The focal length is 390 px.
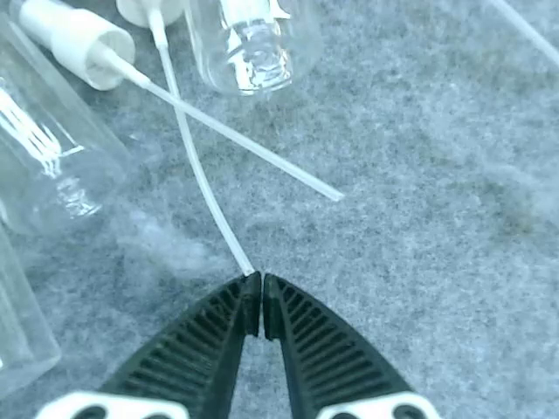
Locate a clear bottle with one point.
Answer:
(248, 39)

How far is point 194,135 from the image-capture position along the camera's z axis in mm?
148

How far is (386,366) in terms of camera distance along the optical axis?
8.7 cm

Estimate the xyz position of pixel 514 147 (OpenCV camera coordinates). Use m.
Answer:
(0.082, -0.023, 0.145)

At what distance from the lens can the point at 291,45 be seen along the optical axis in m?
0.151

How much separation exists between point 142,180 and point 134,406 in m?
0.092

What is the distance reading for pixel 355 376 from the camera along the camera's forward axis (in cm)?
8.4

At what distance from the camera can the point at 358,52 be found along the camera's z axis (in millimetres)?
151

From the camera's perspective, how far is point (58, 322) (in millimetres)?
139

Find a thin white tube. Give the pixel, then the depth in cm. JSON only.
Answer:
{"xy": [200, 179], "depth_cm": 14.5}

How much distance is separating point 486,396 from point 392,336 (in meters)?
0.037

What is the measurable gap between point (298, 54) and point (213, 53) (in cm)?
3.3

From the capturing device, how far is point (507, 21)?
15.2 cm

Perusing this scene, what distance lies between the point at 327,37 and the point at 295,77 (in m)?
0.020

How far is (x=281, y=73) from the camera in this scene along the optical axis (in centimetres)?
15.0

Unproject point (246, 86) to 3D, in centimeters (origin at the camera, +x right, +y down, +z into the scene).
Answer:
(-1.6, -4.7, 14.9)
